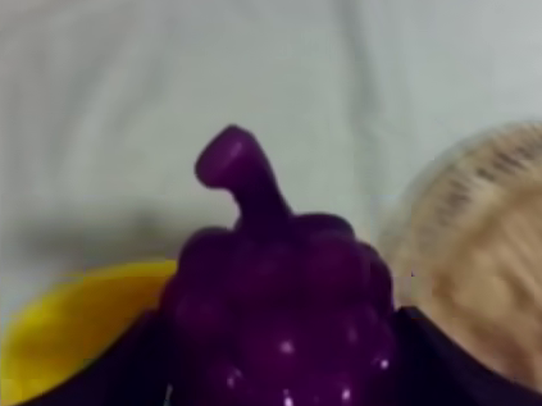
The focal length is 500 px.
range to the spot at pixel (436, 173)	37 centimetres.
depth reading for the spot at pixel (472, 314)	35 centimetres.
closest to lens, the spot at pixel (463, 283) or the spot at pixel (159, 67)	The spot at pixel (463, 283).
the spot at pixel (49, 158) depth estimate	42 centimetres.
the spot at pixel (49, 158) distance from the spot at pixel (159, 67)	13 centimetres.
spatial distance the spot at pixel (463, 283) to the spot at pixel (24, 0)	46 centimetres.
